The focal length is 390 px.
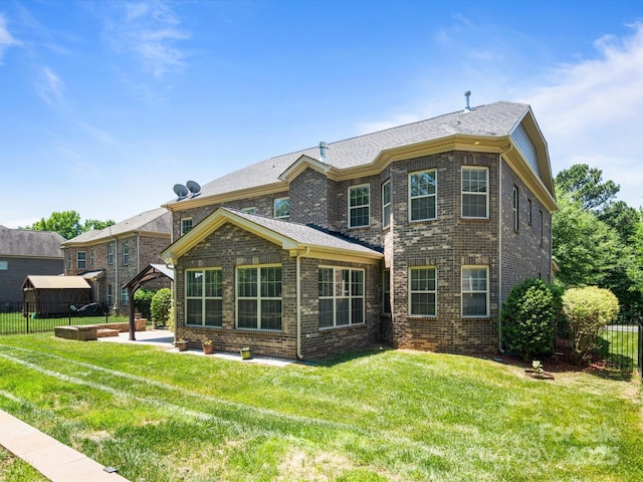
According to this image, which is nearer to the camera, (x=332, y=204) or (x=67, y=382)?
(x=67, y=382)

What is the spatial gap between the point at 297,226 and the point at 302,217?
2.87 meters

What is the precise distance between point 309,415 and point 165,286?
22783 mm

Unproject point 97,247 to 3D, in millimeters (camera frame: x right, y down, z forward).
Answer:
(-17804, 520, 30938)

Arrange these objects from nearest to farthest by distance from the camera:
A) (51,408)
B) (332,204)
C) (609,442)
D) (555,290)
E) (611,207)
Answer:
(609,442)
(51,408)
(555,290)
(332,204)
(611,207)

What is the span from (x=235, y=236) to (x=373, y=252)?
15.3 ft

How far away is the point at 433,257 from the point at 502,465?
794 cm

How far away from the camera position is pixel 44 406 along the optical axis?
670cm

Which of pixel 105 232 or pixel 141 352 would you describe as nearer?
pixel 141 352

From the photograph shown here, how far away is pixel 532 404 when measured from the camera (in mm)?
7230

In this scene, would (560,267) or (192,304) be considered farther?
(560,267)

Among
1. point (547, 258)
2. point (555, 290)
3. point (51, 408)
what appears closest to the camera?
point (51, 408)

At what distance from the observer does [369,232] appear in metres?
14.5

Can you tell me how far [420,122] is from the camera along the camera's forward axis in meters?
17.4

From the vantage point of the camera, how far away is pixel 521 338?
35.6 feet

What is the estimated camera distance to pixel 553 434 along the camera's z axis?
5727 millimetres

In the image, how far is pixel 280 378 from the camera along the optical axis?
870 cm

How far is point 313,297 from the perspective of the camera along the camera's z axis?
11047 mm

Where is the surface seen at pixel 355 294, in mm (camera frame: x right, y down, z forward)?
(1121, 1790, 12938)

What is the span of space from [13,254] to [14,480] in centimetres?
4156

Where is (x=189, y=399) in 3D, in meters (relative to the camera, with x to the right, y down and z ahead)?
(-2.46, 2.94, 7.23)

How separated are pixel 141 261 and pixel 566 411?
25.4m

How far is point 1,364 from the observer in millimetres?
10266
